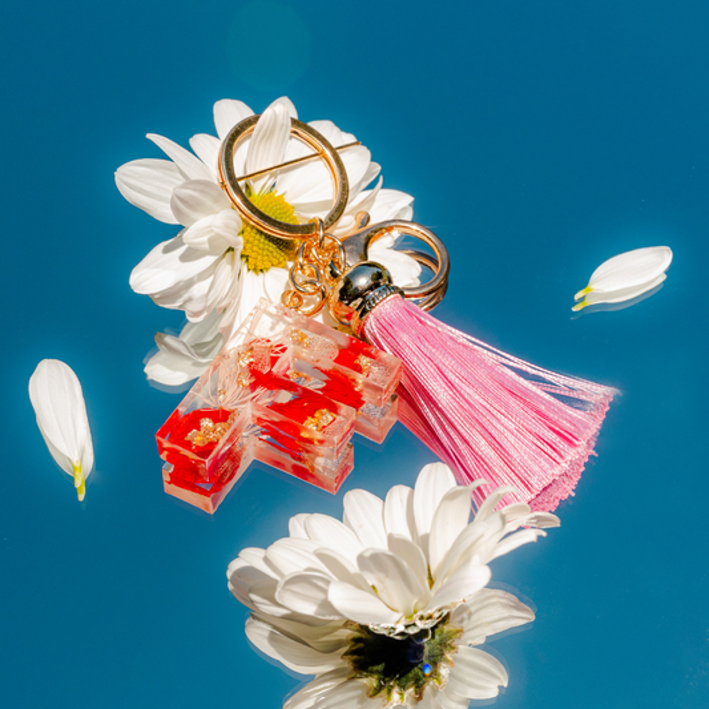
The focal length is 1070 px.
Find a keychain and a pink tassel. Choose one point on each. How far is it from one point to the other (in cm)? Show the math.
Keychain: pixel (436, 355), depth ≈ 25.0 cm
Pink tassel: pixel (488, 407), depth ≈ 24.4 cm
Offset in the image plane ≈ 1.6 cm
Depth offset = 25.0 − 24.4 = 0.6 cm
Straight-line distance = √(offset in the image plane² + depth offset²) = √(1.6² + 0.6²) = 1.7 cm
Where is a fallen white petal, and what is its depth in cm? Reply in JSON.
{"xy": [63, 419], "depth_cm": 24.5}
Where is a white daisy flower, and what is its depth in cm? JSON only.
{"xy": [390, 596], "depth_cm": 18.9}
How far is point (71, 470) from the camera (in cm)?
24.2
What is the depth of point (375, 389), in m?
0.241
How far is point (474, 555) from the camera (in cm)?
19.0
